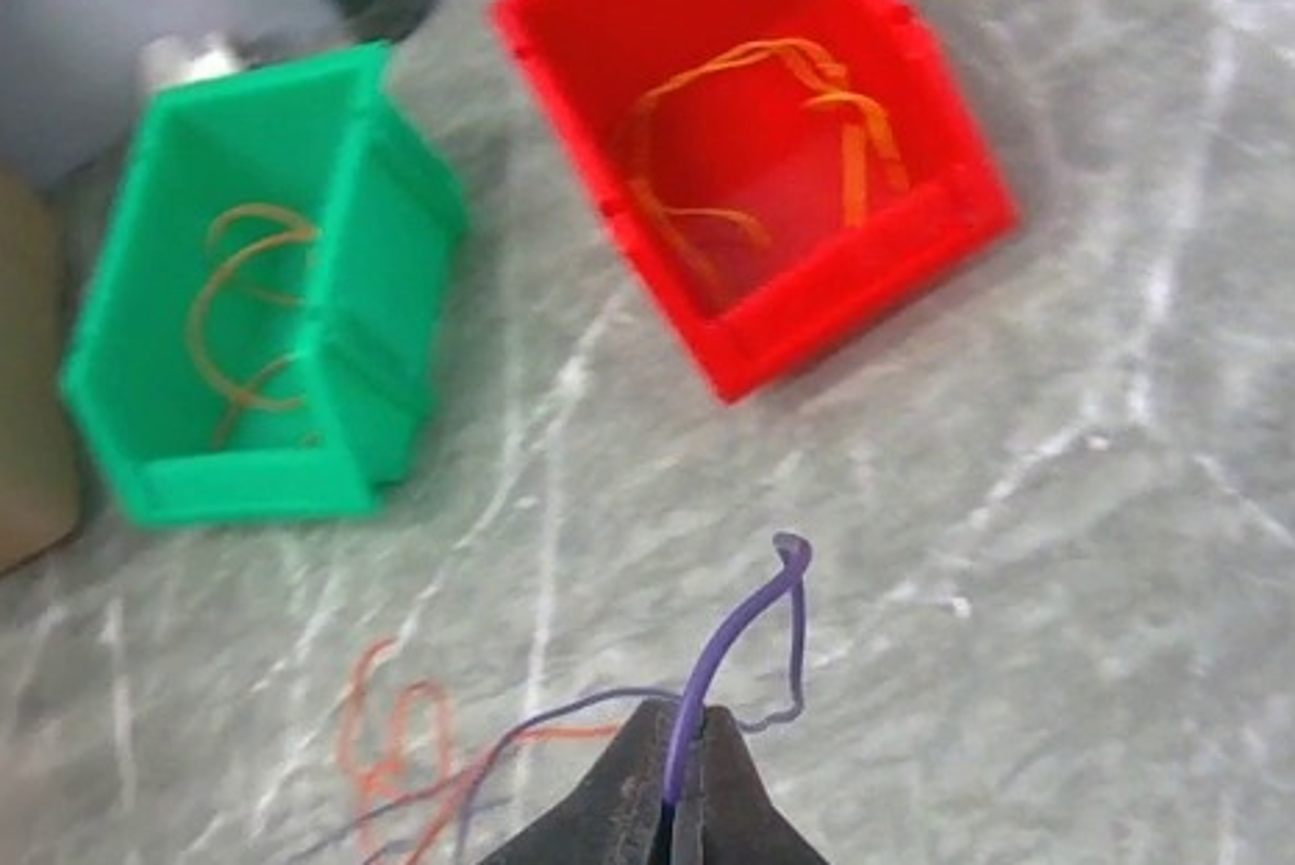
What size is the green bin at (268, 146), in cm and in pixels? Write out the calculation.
Physical span ≈ 18.7 cm
Edges: (222, 518), (310, 59)
Apparent span = √((310 - 222)² + (518 - 59)²) = 467 px
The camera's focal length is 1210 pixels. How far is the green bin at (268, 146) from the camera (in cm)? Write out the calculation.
Distance = focal length · physical span / apparent span = 1210 · 18.7 / 467 = 48.5 cm
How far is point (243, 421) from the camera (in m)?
0.53
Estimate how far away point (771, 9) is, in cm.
49.4
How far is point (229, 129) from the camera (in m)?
0.51
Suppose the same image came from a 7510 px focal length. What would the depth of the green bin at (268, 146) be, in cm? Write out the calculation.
Distance = focal length · physical span / apparent span = 7510 · 18.7 / 467 = 300.7 cm
